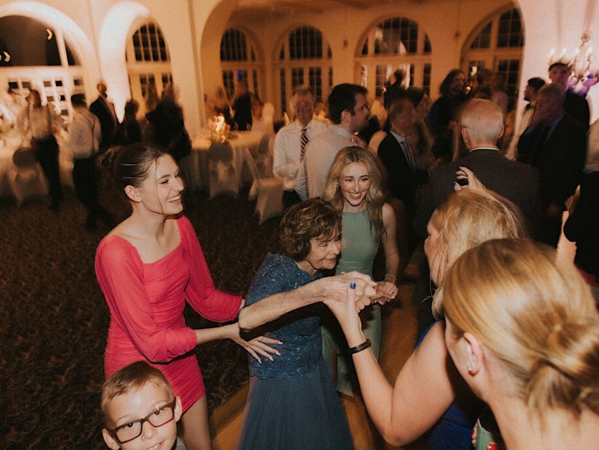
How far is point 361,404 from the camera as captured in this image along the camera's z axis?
2.70 metres

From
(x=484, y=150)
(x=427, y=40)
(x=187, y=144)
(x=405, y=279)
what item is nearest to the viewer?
(x=484, y=150)

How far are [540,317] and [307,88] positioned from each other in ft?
11.7

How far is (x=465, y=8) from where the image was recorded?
10.7 m

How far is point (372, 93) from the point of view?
12.9 metres

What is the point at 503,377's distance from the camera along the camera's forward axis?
793 mm

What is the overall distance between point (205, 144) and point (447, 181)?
549cm

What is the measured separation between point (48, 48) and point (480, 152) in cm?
1159

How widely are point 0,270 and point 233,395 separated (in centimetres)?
338

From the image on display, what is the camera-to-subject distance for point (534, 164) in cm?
358

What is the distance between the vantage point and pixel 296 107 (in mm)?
3885

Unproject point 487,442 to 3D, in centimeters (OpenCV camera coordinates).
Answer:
(43, 50, 101)

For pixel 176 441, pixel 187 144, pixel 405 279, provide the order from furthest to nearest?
1. pixel 187 144
2. pixel 405 279
3. pixel 176 441

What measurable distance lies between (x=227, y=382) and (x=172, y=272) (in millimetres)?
1506

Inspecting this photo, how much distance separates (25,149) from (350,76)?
8.90 metres

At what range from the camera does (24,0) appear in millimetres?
9371

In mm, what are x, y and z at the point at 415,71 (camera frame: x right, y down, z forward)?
(3214, -4244, 12141)

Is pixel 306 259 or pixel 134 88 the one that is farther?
pixel 134 88

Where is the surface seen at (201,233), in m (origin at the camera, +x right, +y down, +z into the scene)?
(-1.22, 0.10, 5.51)

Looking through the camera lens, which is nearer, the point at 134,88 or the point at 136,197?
the point at 136,197

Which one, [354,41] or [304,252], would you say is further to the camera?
[354,41]

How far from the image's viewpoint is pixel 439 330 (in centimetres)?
112

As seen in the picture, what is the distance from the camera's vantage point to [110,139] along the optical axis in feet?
21.4
